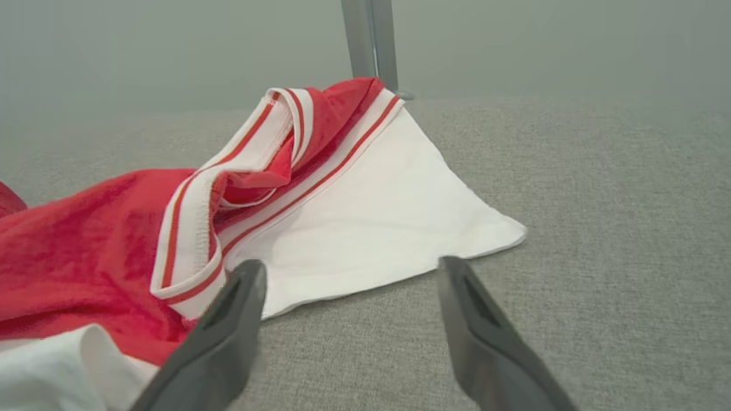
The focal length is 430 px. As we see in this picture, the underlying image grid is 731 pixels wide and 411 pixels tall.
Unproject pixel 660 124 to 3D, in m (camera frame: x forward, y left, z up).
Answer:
(0.304, -0.196, 0.054)

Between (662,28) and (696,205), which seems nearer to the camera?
(696,205)

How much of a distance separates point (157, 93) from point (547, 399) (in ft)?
2.913

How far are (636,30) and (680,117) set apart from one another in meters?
0.381

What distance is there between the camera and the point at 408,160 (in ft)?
0.906

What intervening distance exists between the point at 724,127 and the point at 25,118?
3.839 ft

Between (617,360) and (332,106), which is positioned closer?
(617,360)

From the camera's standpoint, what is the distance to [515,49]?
25.99 inches

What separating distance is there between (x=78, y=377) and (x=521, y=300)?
0.583 ft

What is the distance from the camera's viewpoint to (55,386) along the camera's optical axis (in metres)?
0.150

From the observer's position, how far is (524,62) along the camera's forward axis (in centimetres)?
66.8

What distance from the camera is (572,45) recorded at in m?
0.641

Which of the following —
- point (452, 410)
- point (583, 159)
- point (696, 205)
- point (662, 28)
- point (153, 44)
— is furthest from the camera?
point (153, 44)

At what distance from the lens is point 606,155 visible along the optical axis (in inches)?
10.81

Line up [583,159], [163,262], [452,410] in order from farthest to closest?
[583,159]
[163,262]
[452,410]

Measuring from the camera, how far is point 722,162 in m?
0.257

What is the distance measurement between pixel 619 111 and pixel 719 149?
74 millimetres

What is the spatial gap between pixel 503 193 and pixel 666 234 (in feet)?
0.256

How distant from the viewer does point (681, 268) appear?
0.195 meters

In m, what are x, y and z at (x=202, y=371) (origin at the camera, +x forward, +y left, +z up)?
(0.071, 0.028, -0.029)

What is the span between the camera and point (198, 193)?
7.30 inches

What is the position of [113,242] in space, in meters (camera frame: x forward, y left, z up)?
(0.195, 0.118, -0.017)

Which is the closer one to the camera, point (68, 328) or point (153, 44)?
point (68, 328)
